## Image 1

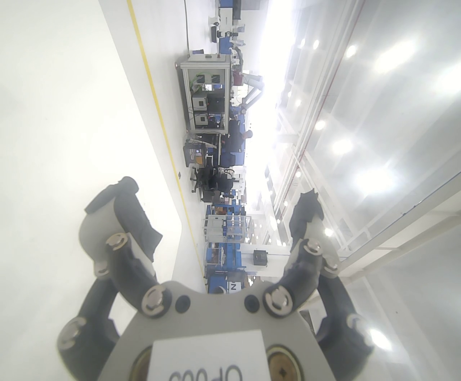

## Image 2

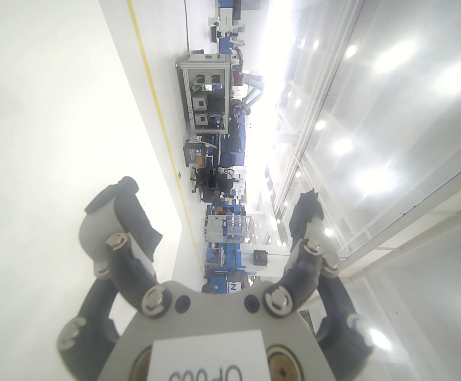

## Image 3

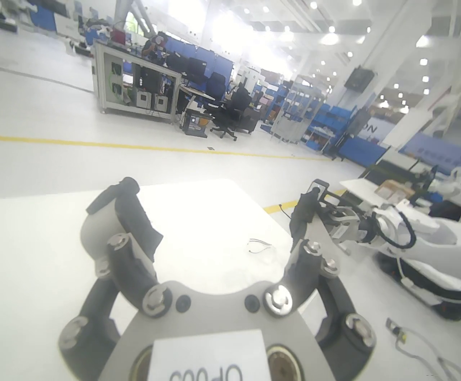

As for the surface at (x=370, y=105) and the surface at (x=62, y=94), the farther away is the surface at (x=370, y=105).
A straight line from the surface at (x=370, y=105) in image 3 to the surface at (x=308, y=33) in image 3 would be 3.14 meters long.
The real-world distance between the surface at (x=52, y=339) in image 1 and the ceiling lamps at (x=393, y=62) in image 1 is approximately 5.60 meters.
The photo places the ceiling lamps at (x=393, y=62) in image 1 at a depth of 3.28 meters.
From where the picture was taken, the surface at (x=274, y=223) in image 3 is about 0.69 meters away.
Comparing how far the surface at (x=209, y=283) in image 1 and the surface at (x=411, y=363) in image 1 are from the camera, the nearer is the surface at (x=411, y=363) in image 1.
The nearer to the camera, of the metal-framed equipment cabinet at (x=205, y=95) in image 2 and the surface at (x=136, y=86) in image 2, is the surface at (x=136, y=86) in image 2.
